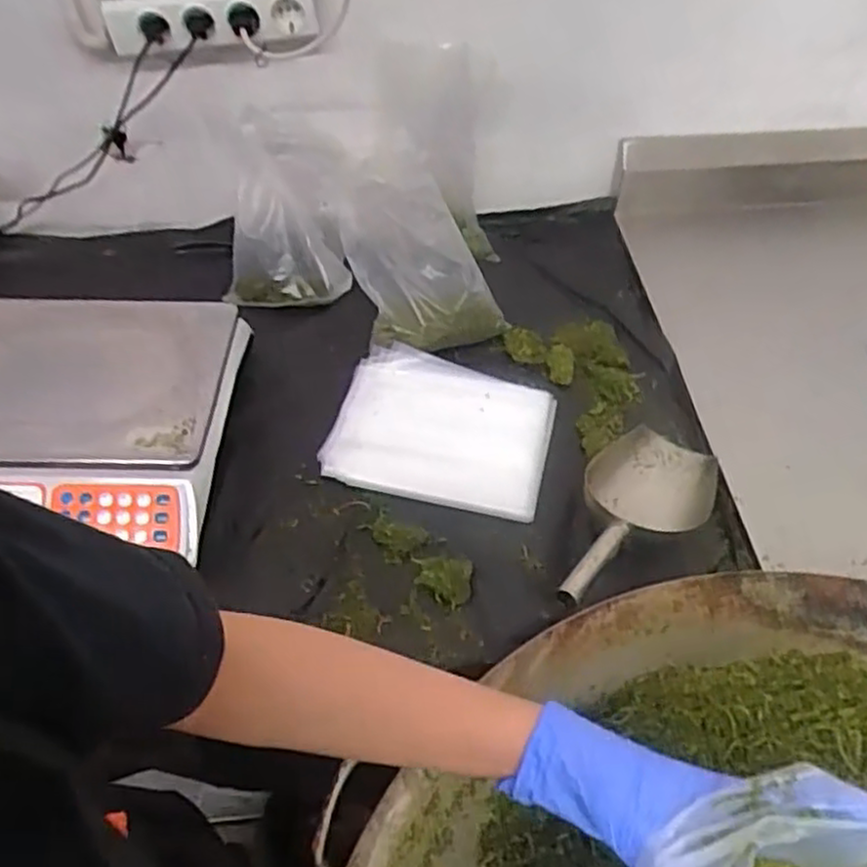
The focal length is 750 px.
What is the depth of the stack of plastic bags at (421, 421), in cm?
85.7
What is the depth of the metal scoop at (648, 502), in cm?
75.6
